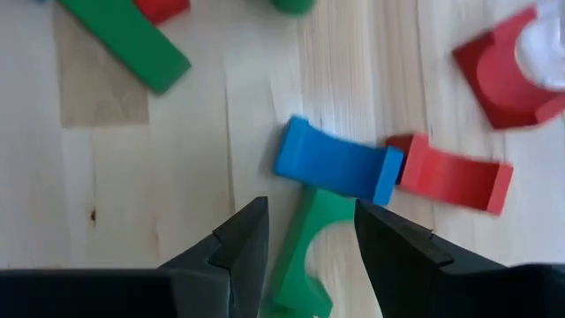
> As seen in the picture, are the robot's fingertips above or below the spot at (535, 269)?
Above.
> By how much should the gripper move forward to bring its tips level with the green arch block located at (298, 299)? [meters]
0.010m.
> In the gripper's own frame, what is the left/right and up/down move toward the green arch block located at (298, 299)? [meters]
Left 0.006m, down 0.057m.
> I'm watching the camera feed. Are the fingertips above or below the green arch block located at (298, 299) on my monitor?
Above.
